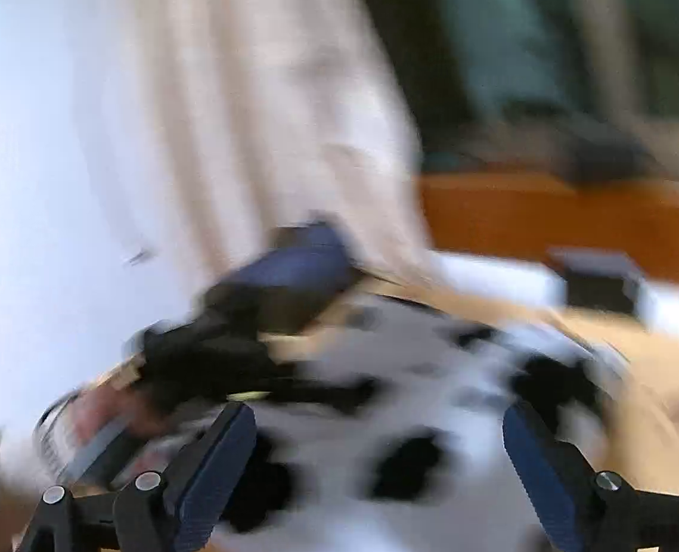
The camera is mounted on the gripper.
The range from the camera to the spot at pixel column 358, row 138 is 51.6 centimeters.
The spot at pixel column 540, row 145 is at a depth of 41.5 centimeters.
Along the camera's viewing axis, the spot at pixel column 449, row 135 is 55.8 centimeters out.
distance from the spot at pixel column 540, row 145 to the spot at pixel column 160, row 333 is roughly 48.9 centimeters
The image puts the spot at pixel column 160, row 333 at a depth of 25.4 centimeters.
